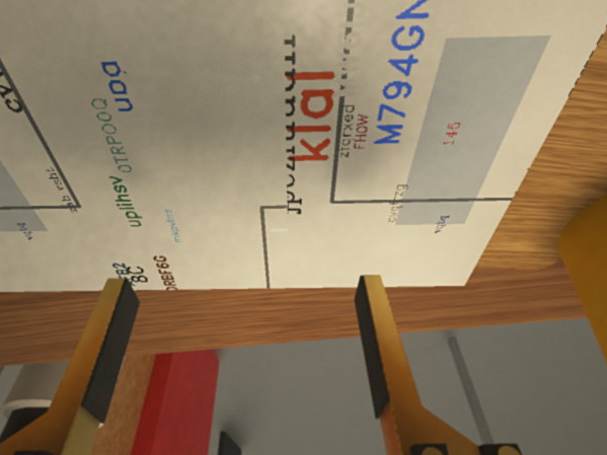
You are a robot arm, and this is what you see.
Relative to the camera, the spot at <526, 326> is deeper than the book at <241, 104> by 173.3 centimetres.
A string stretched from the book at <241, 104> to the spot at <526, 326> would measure 210.7 centimetres.
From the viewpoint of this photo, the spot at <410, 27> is 10.0 centimetres away.
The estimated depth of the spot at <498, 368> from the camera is 218.4 centimetres.
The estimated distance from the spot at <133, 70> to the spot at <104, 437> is 132.9 centimetres.
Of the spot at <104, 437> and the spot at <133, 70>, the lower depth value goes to the spot at <133, 70>.
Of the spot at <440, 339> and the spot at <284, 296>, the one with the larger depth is the spot at <440, 339>.
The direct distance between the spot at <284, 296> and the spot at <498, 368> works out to 236.1 centimetres.
